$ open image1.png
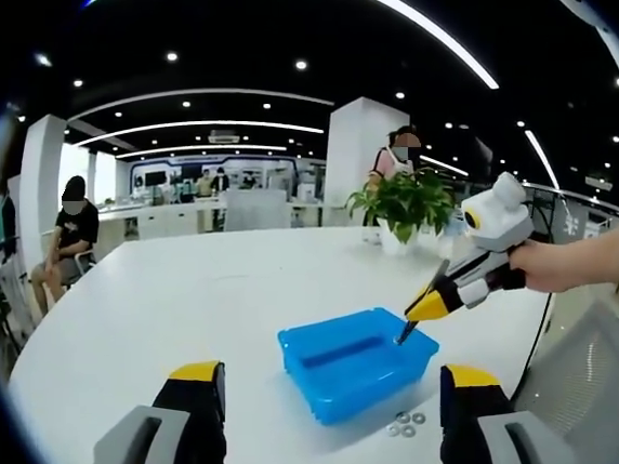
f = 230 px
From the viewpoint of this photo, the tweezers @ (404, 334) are 0.239 m away.
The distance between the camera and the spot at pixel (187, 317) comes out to 0.356 m.
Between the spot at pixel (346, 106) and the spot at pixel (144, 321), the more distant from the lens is the spot at pixel (346, 106).
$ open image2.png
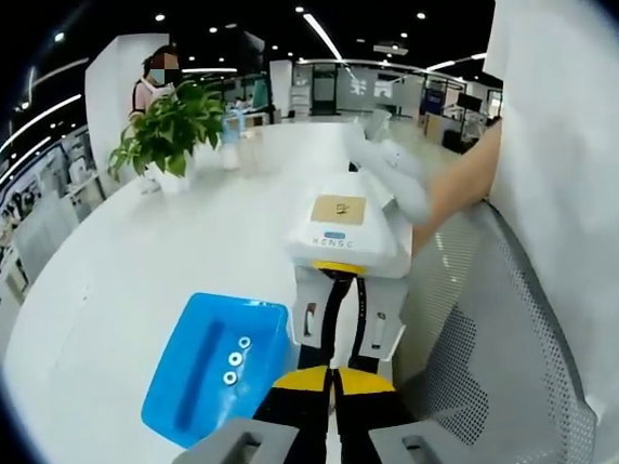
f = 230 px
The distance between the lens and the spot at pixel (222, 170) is 0.751 m.
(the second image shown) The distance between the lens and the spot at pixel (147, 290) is 0.317 m.
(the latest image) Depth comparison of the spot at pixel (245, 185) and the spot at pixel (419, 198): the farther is the spot at pixel (245, 185).
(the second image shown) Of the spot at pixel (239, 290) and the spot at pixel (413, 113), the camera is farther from the spot at pixel (413, 113).
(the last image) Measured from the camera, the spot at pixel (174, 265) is 0.364 m away.
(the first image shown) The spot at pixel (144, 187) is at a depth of 4.145 m.
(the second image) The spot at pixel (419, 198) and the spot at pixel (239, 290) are 0.283 m apart.
